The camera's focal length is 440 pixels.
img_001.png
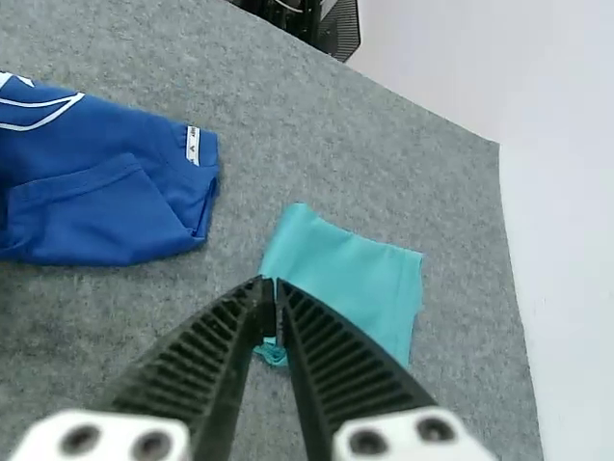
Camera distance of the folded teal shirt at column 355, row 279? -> 43 centimetres.
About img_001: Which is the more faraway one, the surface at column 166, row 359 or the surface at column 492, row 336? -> The surface at column 492, row 336.
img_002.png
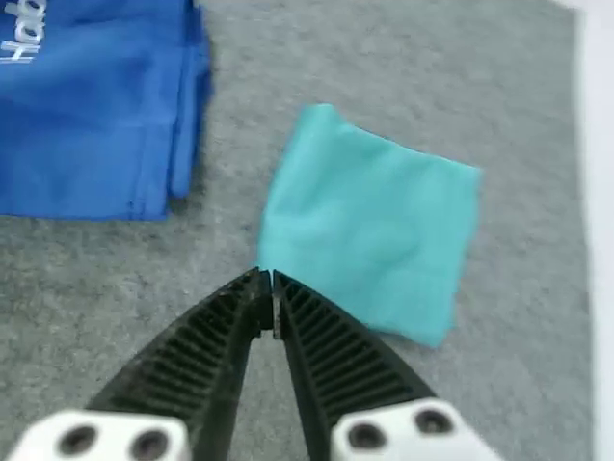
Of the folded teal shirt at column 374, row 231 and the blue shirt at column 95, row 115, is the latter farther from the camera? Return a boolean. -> False
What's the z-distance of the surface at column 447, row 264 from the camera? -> 35 centimetres.
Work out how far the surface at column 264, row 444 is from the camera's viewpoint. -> 29 centimetres.
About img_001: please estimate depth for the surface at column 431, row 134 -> 62 centimetres.
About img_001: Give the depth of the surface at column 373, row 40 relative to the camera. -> 125 centimetres.
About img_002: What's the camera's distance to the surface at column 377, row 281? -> 32 centimetres.
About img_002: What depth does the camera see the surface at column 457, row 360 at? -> 38 centimetres.
